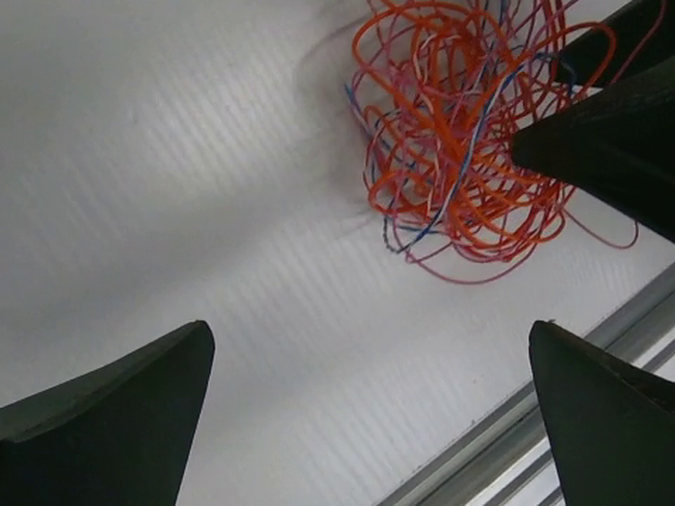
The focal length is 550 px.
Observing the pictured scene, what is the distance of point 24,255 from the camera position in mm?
195

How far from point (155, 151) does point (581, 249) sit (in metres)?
0.22

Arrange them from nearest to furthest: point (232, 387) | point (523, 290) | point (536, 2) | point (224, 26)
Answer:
point (224, 26) < point (232, 387) < point (536, 2) < point (523, 290)

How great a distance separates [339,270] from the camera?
242mm

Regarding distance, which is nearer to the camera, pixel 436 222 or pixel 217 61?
pixel 217 61

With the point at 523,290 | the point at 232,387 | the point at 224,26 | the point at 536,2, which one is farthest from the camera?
the point at 523,290

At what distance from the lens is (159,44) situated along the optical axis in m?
0.20

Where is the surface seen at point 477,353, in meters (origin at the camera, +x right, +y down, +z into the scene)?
(0.071, 0.053, 0.282)

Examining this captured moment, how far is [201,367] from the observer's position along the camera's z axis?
0.466 feet

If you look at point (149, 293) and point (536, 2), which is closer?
point (149, 293)

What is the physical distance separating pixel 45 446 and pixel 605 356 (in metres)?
0.10

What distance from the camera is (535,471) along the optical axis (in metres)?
0.32

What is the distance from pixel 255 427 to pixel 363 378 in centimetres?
5.4

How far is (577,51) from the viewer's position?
22.0 centimetres

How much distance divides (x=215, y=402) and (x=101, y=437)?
0.474ft

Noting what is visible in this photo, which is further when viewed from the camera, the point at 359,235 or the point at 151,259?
the point at 359,235

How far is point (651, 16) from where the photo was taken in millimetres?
194

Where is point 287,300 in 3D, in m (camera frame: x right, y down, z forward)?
(-0.023, 0.021, 0.236)

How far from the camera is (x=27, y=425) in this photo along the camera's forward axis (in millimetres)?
82

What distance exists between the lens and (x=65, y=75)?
191 millimetres

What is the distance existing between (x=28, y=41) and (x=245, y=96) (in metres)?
0.07

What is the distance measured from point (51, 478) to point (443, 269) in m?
0.21

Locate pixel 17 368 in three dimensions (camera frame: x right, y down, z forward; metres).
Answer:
(-0.116, 0.042, 0.201)
